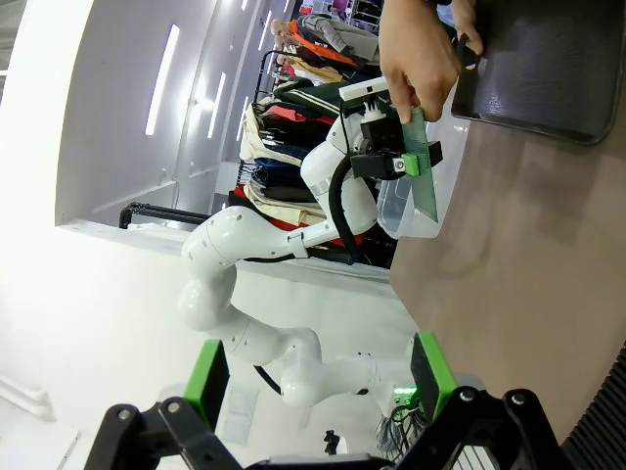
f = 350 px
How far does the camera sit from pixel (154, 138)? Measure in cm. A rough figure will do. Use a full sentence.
In this image, the depth of pixel (154, 138) is roughly 313 cm.
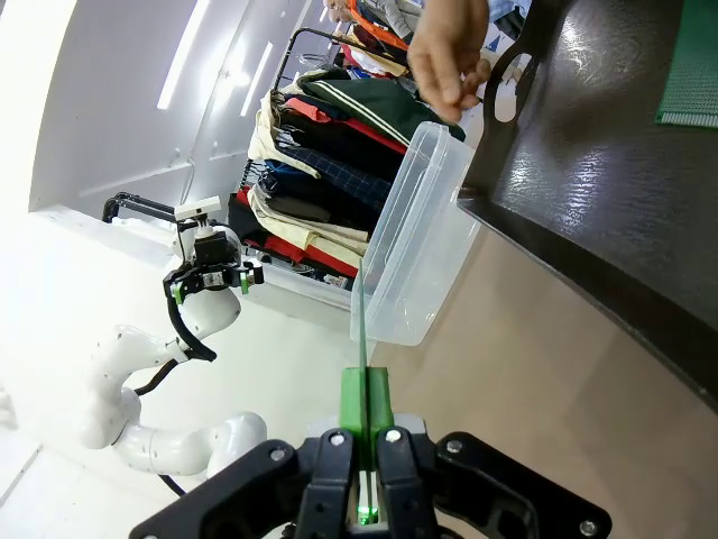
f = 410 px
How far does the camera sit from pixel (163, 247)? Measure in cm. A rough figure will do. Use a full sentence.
In this image, the depth of pixel (163, 247) is roughly 192 cm.
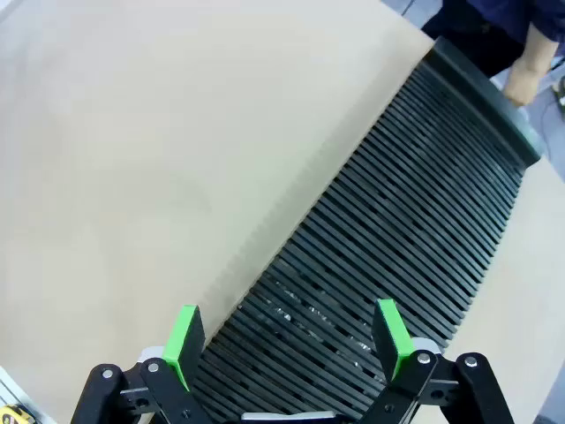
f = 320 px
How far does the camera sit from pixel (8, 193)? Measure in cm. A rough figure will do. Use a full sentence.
In this image, the depth of pixel (8, 193) is roughly 23 cm.
